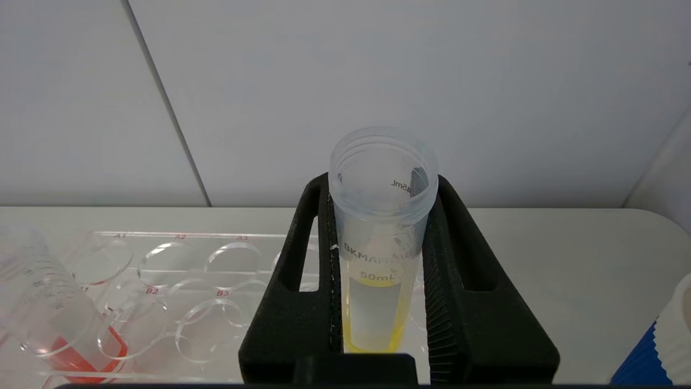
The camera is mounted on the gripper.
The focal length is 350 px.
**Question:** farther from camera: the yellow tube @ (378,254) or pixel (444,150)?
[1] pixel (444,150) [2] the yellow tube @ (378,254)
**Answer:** 1

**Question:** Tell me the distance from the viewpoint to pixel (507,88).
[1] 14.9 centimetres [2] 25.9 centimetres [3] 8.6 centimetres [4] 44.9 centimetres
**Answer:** 2

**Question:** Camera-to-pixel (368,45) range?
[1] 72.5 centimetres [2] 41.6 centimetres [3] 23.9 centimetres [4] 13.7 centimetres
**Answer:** 3

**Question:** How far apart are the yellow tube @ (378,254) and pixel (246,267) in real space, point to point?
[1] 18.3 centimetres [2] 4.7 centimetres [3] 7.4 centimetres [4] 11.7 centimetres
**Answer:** 1

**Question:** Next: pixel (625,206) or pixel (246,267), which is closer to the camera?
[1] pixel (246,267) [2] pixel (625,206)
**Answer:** 1

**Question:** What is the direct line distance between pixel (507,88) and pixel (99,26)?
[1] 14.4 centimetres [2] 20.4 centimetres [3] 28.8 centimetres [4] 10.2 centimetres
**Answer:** 3

